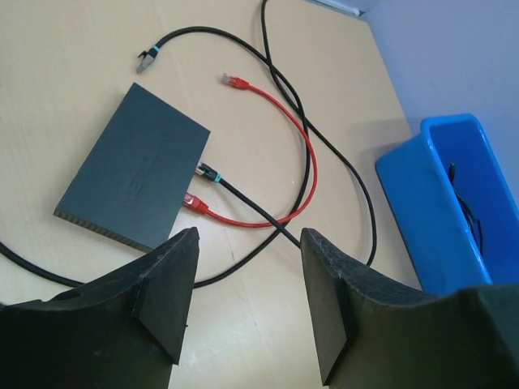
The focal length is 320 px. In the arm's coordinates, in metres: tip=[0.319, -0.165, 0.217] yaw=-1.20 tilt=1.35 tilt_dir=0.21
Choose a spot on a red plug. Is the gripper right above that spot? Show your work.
Red plug: at (237, 83)
Going straight down, the gripper lands at: (133, 285)
Offset right in the picture ≈ 0.094 m
Offset up in the picture ≈ 0.288 m
Picture right, in the arm's axes = (cos(yaw), sin(yaw)) = (cos(-1.20), sin(-1.20)) = (0.362, -0.932)
Picture up, in the arm's axes = (-sin(yaw), cos(yaw)) = (0.932, 0.362)
Move = offset right × picture right + offset up × picture up = 0.094 × (0.362, -0.932) + 0.288 × (0.932, 0.362) = (0.302, 0.017) m
Goal = tip + move = (0.319, -0.165) + (0.302, 0.017) = (0.621, -0.148) m
Length of the move = √(0.302² + 0.017²) = 0.302 m
Lined up (within 0.02 m)? 0.302 ≥ 0.02, so no
